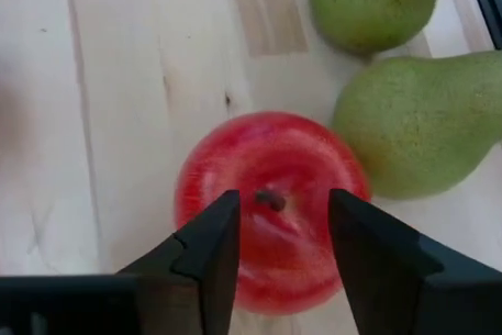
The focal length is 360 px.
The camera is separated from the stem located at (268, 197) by 120 mm.
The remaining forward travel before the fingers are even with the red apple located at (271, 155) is 17 mm.
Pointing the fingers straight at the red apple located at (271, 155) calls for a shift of 3 mm to the left and 10 mm up.
